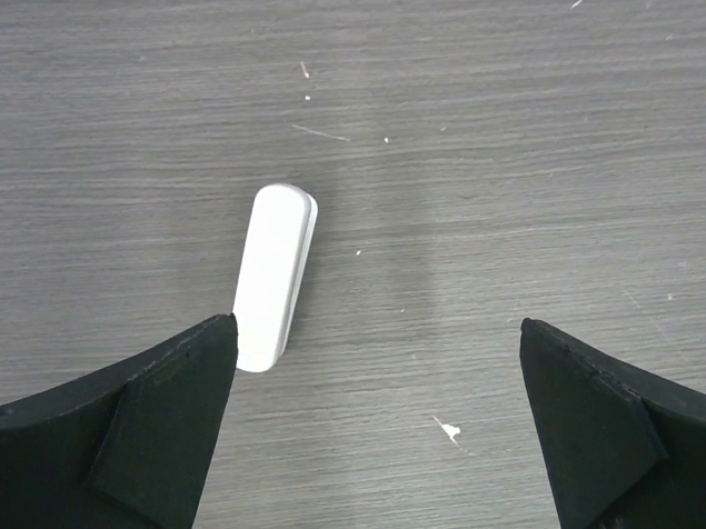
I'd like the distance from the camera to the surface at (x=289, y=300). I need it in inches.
10.4 in.
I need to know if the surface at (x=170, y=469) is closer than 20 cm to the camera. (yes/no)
yes
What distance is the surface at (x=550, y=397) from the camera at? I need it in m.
About 0.117 m from the camera.
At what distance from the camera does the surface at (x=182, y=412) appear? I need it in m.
Estimated at 0.111 m.
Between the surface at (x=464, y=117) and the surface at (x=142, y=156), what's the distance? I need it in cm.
Straight line: 20.2 cm.
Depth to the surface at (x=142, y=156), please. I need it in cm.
The surface at (x=142, y=156) sits about 30.6 cm away.
